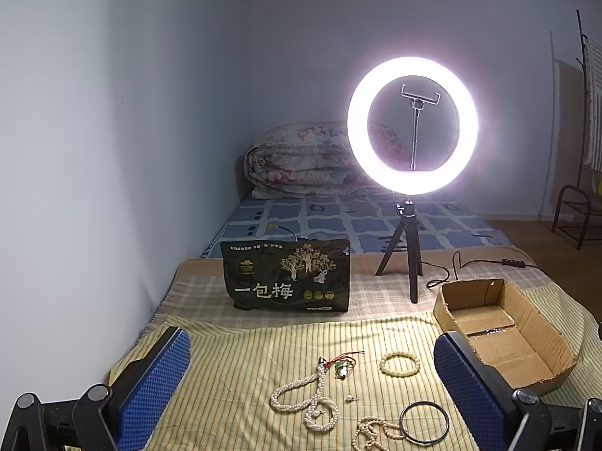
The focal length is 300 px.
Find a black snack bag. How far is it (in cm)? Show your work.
Location: (304, 274)
Edge pixels: (224, 275), (349, 275)
Apparent size = 349 − 224 = 125 px
Physical size ≈ 23.7 cm
Distance = focal length × physical size / apparent size = 300 × 23.7 / 125 = 56.9 cm
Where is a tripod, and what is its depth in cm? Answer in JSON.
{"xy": [408, 223], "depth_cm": 57.8}
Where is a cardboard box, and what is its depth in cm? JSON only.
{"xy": [504, 329], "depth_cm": 45.9}
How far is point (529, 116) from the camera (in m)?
1.554
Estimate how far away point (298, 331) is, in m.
0.514
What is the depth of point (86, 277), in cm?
36.5
